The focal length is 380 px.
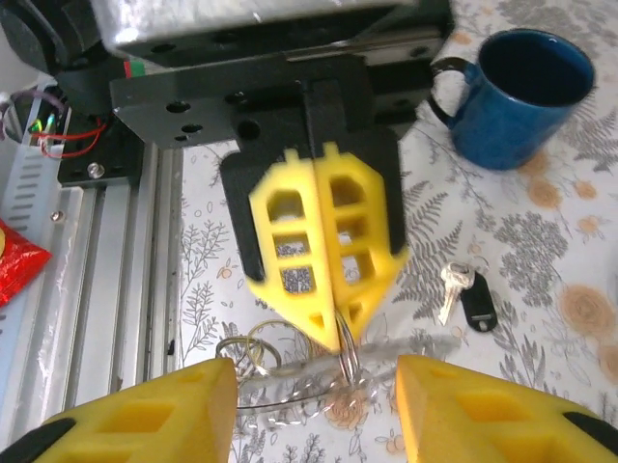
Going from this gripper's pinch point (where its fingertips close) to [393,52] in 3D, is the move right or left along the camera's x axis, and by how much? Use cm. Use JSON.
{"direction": "right", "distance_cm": 2.4}

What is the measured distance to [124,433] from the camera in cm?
6.0

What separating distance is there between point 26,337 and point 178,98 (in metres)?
0.270

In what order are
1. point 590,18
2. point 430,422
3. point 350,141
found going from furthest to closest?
point 590,18 → point 350,141 → point 430,422

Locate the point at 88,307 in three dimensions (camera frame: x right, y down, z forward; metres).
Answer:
(-0.170, 0.058, 0.285)

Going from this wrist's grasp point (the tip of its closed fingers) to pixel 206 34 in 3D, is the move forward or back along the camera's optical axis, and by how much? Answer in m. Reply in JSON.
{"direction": "back", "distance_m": 0.017}

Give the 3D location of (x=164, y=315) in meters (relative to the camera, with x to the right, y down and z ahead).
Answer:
(-0.113, 0.065, 0.288)

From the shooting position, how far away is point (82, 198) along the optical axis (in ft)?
1.078

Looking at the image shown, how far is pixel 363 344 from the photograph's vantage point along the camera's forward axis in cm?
27.3

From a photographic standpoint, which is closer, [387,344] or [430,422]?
[430,422]

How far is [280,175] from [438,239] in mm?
239

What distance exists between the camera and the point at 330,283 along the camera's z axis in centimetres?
11.2

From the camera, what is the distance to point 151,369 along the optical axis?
0.271 metres

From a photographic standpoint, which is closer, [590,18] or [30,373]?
[30,373]

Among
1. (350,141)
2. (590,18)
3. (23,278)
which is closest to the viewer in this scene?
(350,141)

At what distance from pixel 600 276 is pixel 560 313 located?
0.052 metres

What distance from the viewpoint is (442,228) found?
0.318 m

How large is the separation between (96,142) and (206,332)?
0.209 metres

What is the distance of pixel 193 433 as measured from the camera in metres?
0.064

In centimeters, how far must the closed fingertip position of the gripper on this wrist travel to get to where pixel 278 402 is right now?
18.2

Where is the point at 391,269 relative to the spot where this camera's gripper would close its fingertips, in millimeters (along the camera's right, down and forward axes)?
(23, -24, 24)

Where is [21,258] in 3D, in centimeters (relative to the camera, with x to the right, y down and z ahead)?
(-22.2, 2.0, 28.5)

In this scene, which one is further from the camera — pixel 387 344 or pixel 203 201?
pixel 203 201

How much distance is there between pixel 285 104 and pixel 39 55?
265mm

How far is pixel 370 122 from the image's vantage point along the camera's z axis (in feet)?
0.351

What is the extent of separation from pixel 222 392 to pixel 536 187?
0.348 metres

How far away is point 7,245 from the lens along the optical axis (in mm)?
287
